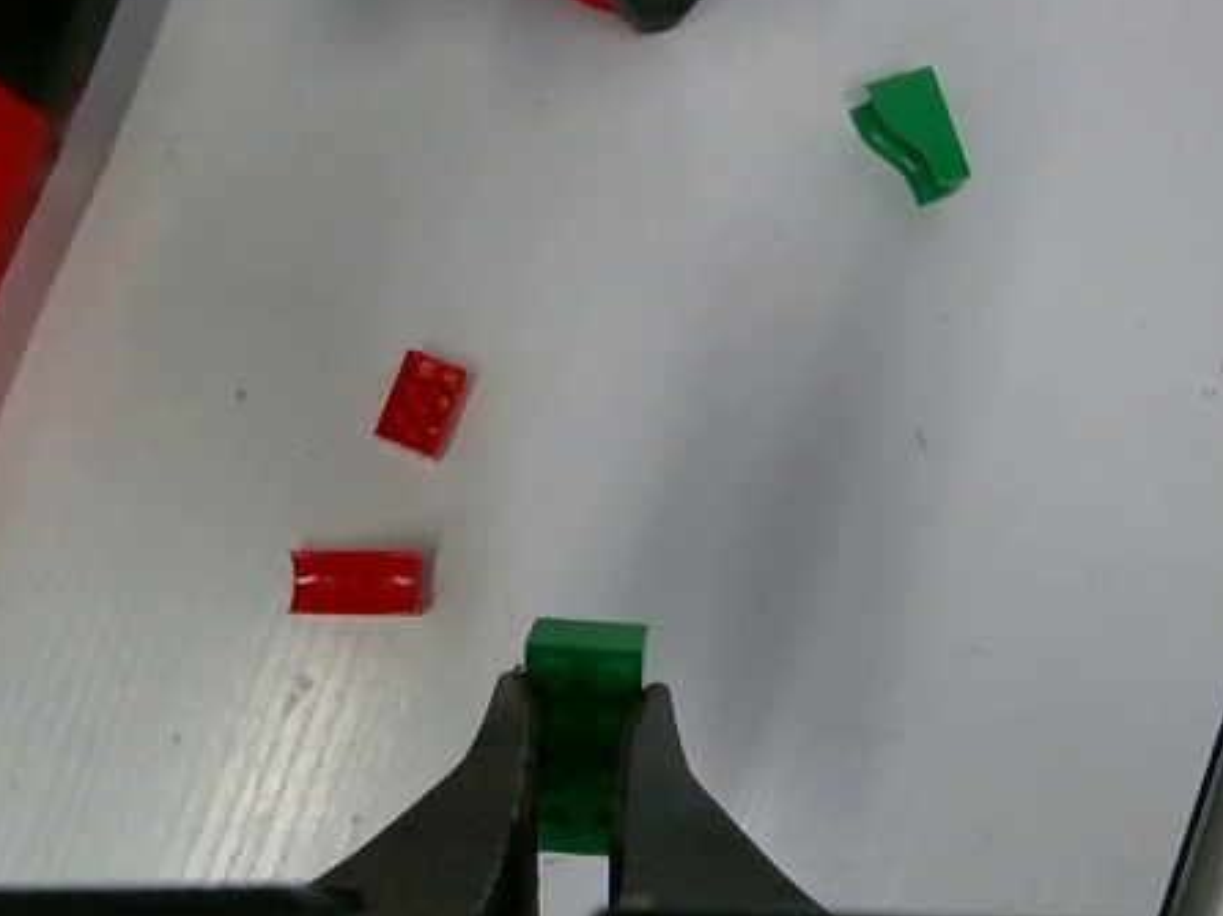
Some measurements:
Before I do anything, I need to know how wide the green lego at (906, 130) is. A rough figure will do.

Edge to edge, the green lego at (906, 130) spans 21 mm.

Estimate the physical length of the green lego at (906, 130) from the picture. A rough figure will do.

The real-world length of the green lego at (906, 130) comes to approximately 34 mm.

